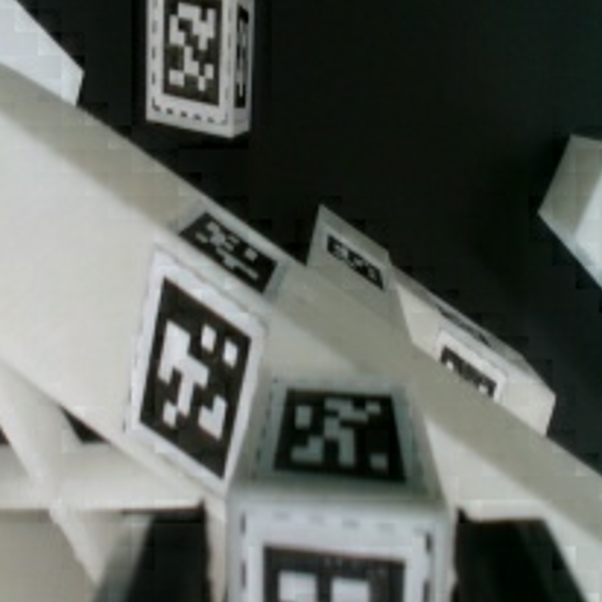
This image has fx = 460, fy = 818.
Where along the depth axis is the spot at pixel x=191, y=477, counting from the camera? 9.9 cm.
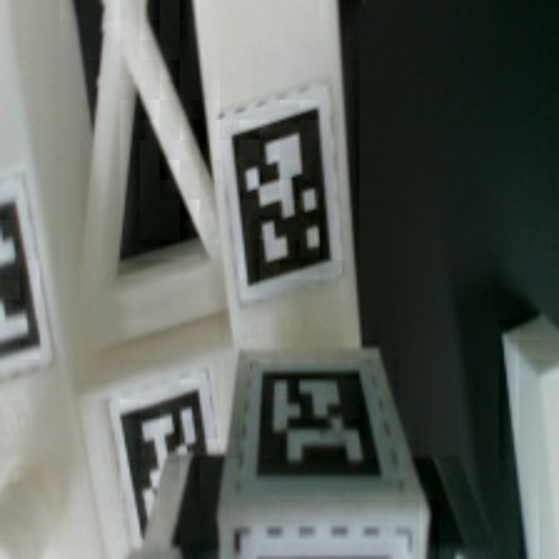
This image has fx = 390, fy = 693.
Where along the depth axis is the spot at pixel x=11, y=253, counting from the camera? 9.5 cm.
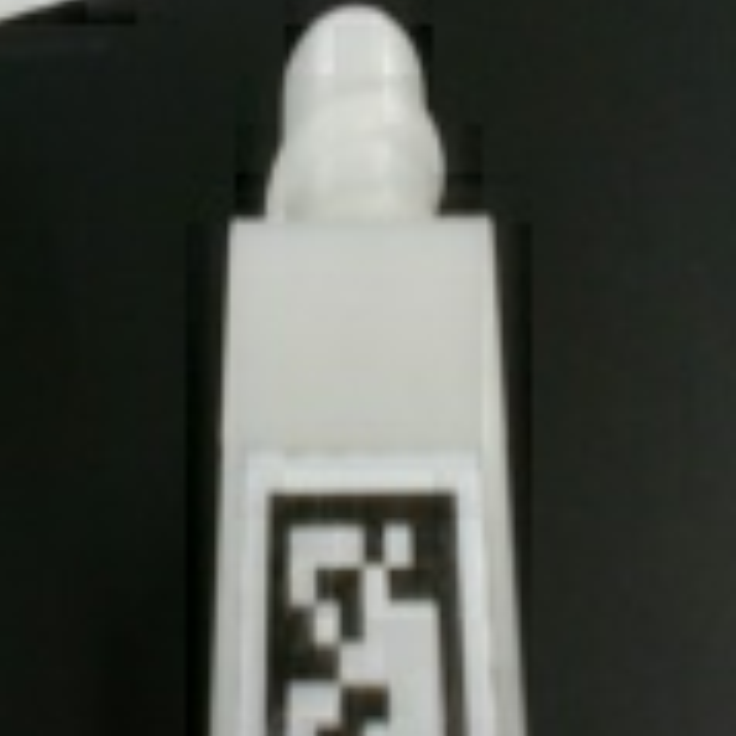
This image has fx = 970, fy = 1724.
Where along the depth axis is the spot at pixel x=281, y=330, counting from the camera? 10.6 cm.
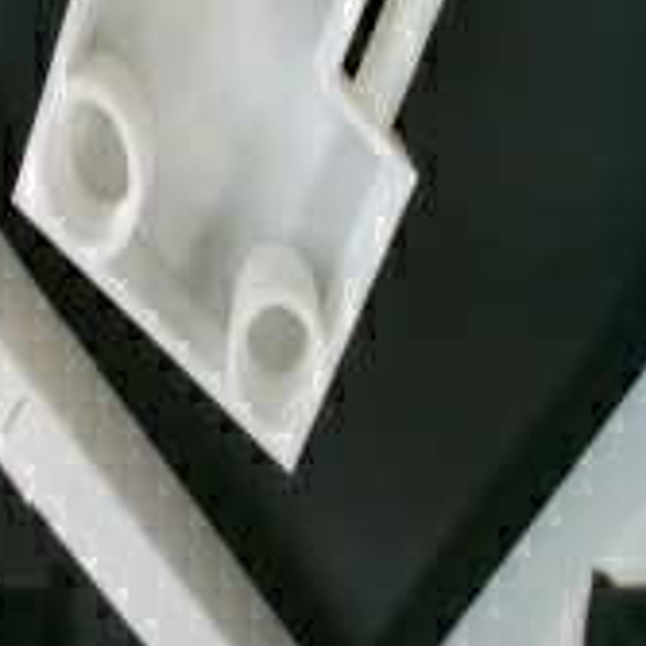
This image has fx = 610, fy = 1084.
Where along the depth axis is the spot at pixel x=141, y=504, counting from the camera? 21.2 cm.
